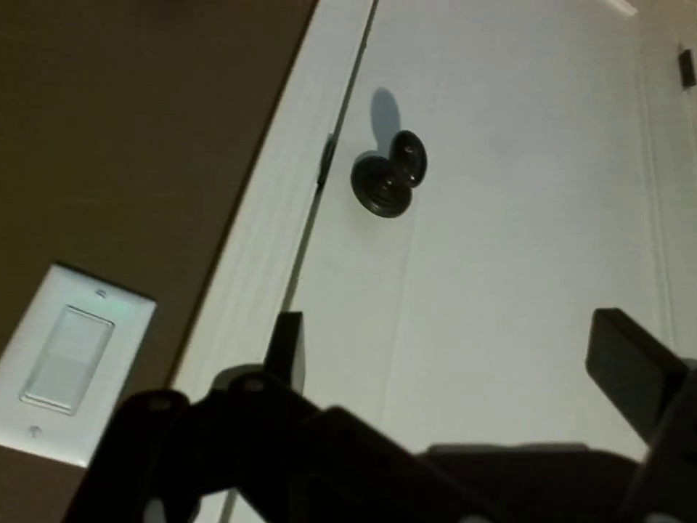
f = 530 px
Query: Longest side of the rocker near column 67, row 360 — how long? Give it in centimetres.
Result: 6.4cm
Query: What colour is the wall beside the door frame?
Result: The wall is brown.
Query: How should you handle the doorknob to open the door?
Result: Grip the knob firmly between your fingers, turn it until the latch releases, then gently push or pull the door.
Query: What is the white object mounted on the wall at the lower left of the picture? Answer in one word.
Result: Switch
